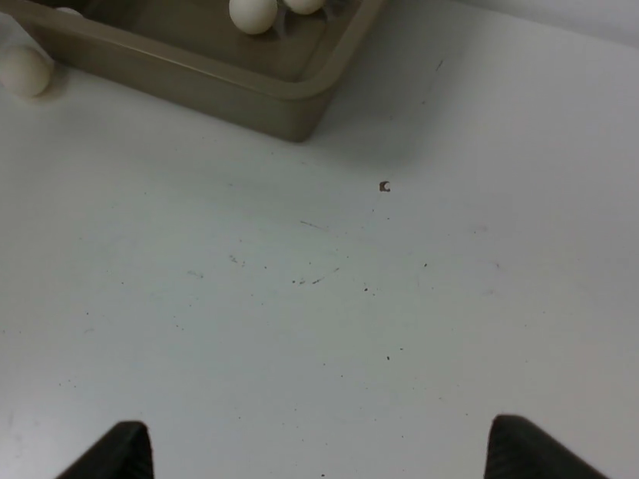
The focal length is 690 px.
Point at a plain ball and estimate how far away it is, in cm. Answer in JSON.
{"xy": [24, 67], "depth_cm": 57.0}
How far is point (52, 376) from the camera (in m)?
0.47
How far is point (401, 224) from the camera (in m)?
0.51
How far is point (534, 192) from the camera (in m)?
0.52
